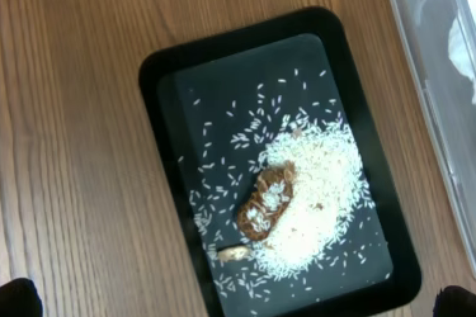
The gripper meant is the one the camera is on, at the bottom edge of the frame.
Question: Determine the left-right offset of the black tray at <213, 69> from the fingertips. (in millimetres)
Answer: 24 mm to the left

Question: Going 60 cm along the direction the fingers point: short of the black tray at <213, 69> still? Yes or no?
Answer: No

